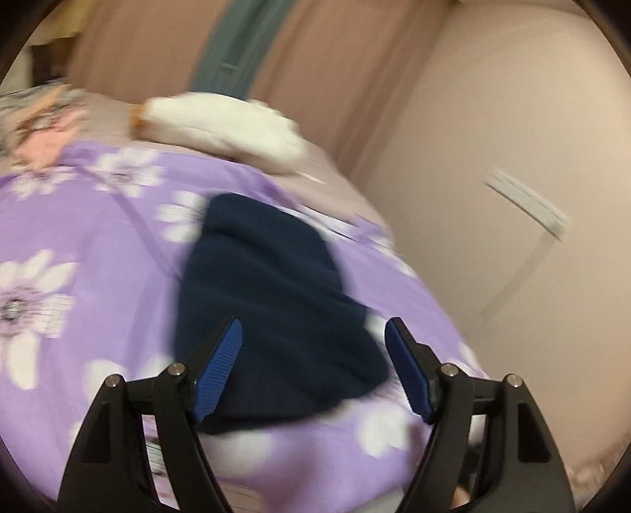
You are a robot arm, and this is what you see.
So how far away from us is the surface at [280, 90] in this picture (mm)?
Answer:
1115 millimetres
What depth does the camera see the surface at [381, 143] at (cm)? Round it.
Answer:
152 centimetres
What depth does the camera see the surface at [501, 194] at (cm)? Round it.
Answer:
76 centimetres
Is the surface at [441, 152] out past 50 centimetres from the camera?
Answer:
yes
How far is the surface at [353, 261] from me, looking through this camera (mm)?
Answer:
583 millimetres
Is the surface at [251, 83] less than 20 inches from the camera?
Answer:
no
